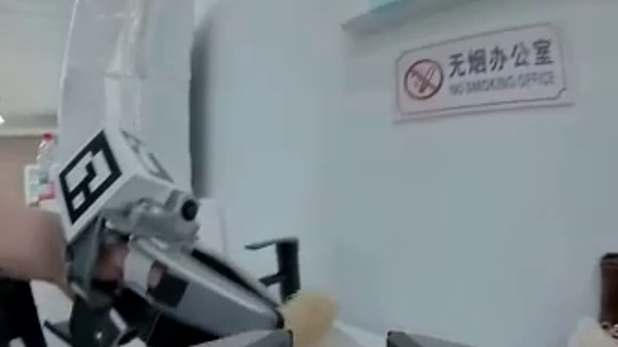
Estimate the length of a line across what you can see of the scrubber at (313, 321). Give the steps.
Actual size ~ 3.3 cm
Edges: (299, 292), (322, 338)
Apparent size = sqrt((322 - 299)**2 + (338 - 292)**2) = 51 px
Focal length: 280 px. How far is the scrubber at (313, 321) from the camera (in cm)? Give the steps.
Distance = focal length * actual size / apparent size = 280 * 3.3 / 51 = 18.1 cm
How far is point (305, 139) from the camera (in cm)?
56.3
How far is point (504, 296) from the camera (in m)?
0.347
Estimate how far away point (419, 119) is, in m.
0.413
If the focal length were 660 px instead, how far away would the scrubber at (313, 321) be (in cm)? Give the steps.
Distance = focal length * actual size / apparent size = 660 * 3.3 / 51 = 42.7 cm
